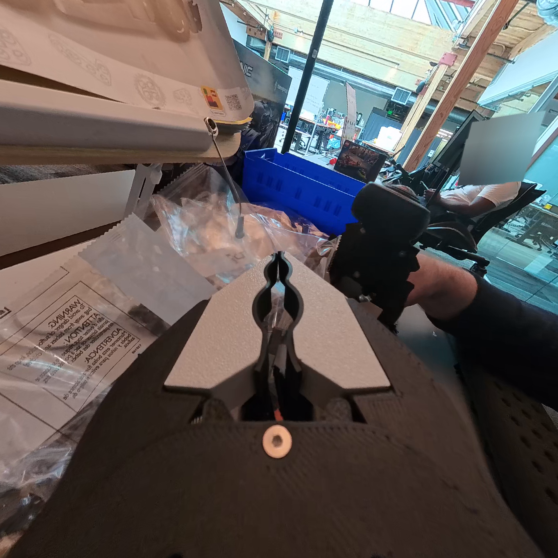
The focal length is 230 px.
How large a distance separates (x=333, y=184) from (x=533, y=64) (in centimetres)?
614.6

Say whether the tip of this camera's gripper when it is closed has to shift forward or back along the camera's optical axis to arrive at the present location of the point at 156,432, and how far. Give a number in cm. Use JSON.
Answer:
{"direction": "back", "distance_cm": 9.8}

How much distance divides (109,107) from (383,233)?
6.46 inches

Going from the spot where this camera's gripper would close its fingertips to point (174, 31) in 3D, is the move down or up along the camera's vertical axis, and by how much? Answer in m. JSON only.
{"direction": "up", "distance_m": 0.166}

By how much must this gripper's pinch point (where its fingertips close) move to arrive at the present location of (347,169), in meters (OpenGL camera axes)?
(0.472, 0.744, -1.469)

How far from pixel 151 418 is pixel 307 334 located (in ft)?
0.160

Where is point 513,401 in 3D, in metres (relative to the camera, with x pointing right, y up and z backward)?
(0.268, -0.140, -0.268)

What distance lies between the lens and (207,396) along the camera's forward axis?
0.062 metres

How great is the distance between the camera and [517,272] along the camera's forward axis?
3476 millimetres

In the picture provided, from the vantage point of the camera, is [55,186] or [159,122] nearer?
[159,122]

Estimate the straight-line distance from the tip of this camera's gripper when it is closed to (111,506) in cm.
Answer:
12.7

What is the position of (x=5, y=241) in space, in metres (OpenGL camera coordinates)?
(-0.300, 0.041, -0.258)

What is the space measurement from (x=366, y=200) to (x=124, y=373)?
146 millimetres

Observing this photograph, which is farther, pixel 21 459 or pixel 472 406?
pixel 472 406

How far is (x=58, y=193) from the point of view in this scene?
1.176 feet

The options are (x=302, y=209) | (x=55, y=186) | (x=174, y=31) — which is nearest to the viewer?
(x=174, y=31)

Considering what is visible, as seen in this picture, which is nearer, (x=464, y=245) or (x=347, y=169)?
(x=464, y=245)

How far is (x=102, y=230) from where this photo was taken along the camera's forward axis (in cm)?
32.4

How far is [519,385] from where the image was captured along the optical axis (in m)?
0.289

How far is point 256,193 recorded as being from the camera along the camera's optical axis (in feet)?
1.793

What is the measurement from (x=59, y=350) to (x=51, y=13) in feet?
0.681

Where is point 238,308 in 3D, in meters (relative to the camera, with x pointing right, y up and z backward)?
(-0.016, -0.012, -0.090)

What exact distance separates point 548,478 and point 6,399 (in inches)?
16.87

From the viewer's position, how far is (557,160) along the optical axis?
9.702 feet

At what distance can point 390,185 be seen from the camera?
16.0cm

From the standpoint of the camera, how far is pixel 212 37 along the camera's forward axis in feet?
0.639

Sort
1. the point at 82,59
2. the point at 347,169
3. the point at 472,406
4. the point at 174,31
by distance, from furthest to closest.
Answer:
the point at 347,169, the point at 472,406, the point at 174,31, the point at 82,59
